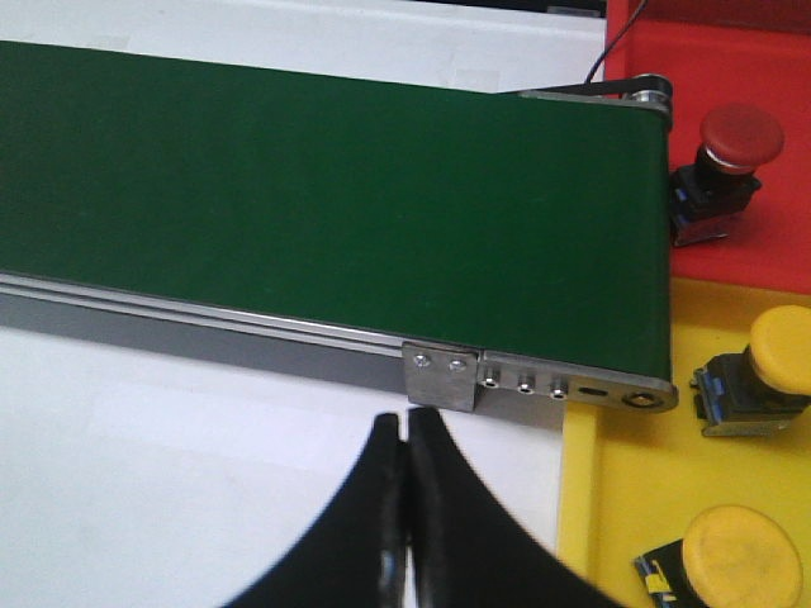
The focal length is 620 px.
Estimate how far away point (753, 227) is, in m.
0.367
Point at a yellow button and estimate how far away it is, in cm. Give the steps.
Position in the image: (739, 556)
Endpoints: (682, 556), (797, 556)
Size in pixels = 797 - 682 = 115 px
Physical size ≈ 3.8 cm
Depth = focal length · physical size / size in pixels = 620 · 3.8 / 115 = 20.5 cm
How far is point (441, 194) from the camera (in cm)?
30.4
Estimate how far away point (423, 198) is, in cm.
30.4
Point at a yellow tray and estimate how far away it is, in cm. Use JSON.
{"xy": [640, 474], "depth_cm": 30.1}
